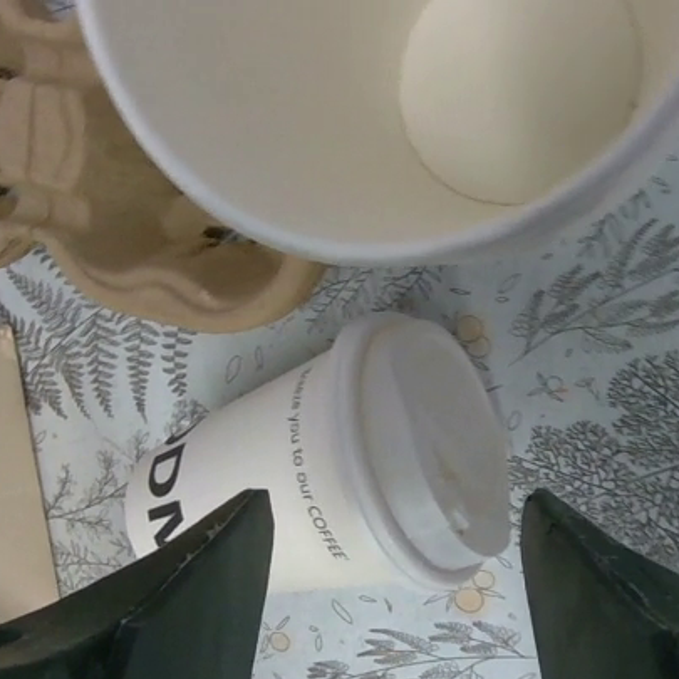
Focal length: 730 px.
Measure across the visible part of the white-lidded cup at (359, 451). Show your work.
Actual size ≈ 12.5 cm
Edges: (149, 454), (506, 450)
Size in the image = √((506 − 149)² + (454 − 450)²) = 357 px
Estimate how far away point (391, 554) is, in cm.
20.0
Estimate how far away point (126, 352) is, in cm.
31.5
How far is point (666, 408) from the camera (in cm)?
25.4
